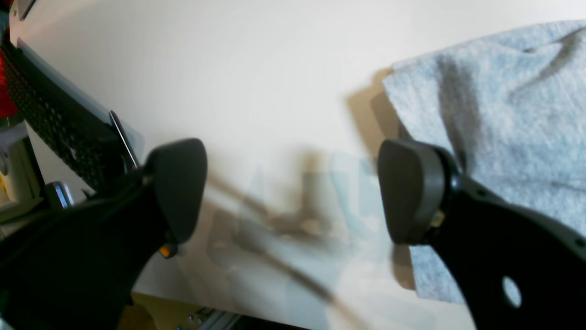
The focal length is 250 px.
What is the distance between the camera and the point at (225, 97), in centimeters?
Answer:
roughly 24.9 cm
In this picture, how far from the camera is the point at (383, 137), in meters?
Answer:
roughly 0.179 m
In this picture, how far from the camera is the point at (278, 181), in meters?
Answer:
roughly 0.241 m
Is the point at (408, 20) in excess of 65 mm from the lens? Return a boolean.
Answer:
true
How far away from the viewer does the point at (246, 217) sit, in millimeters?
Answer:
roughly 278 mm
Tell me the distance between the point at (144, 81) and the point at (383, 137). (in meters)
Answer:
roughly 0.295 m
